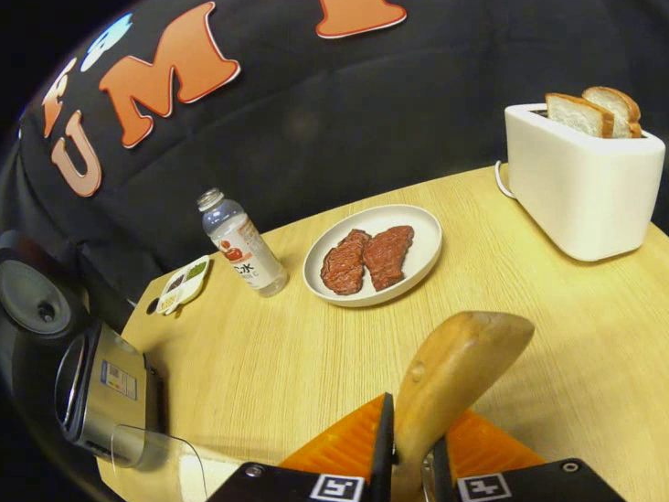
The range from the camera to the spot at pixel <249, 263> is 0.39 metres.
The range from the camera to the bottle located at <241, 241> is 0.37 metres.
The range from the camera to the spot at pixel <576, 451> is 0.10 metres.
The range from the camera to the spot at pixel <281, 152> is 0.52 metres.
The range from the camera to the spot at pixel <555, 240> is 0.24 metres.
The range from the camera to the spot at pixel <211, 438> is 0.25 metres.
